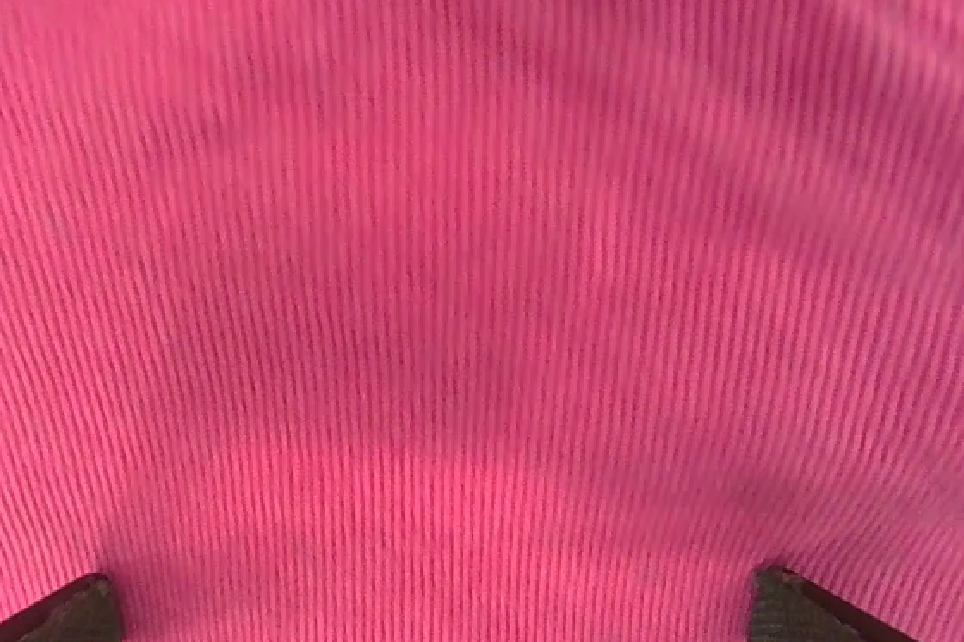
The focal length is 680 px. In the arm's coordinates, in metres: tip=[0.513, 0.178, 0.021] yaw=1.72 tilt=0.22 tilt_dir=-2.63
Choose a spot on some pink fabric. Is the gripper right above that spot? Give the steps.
Pink fabric: at (422, 308)
Going straight down, the gripper lands at: (435, 595)
Gap right in the image ≈ -0.002 m
Gap up in the image ≈ 0.042 m
Image right, in the arm's axes = (cos(yaw), sin(yaw)) = (cos(1.72), sin(1.72)) = (-0.149, 0.989)
Image up, in the arm's axes = (-sin(yaw), cos(yaw)) = (-0.989, -0.149)
Move = gap right × image right + gap up × image up = -0.002 × (-0.149, 0.989) + 0.042 × (-0.989, -0.149) = (-0.041, -0.008) m
New position = tip + move = (0.513, 0.178) + (-0.041, -0.008) = (0.472, 0.170) m
Length of the move = √((-0.041)² + (-0.008)²) = 0.042 m
Lined up (within 0.02 m)? 0.042 ≥ 0.02, so no
